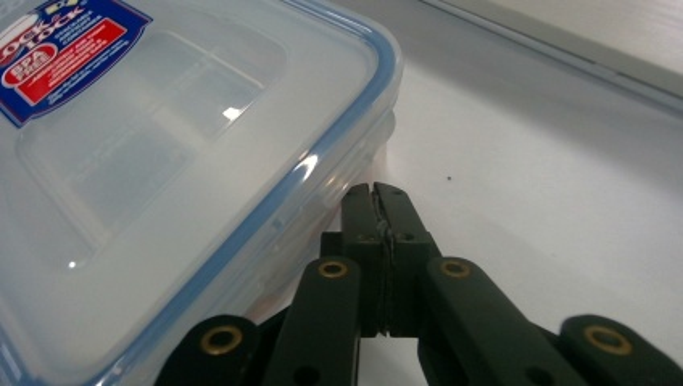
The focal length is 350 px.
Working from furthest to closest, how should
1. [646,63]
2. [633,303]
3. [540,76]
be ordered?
[540,76]
[646,63]
[633,303]

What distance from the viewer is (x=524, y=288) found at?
12.7cm

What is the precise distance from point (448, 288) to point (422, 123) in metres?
0.112

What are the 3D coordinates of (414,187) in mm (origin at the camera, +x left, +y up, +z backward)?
(-32, 2, -151)

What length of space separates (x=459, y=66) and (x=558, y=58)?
45mm

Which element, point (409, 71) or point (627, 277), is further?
point (409, 71)

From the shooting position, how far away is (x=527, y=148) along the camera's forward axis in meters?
0.150

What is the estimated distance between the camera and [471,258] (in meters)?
0.135

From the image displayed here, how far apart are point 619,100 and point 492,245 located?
9.1cm

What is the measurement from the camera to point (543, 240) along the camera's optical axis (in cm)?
13.4

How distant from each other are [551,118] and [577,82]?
0.024 m

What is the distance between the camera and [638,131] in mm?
146

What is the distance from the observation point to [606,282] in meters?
0.124

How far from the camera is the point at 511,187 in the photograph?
0.144 m

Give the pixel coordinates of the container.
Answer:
[161,161]

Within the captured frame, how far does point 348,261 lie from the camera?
0.074 meters

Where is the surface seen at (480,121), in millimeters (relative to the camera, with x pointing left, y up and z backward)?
(-64, 33, -160)

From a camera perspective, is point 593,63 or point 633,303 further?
point 593,63
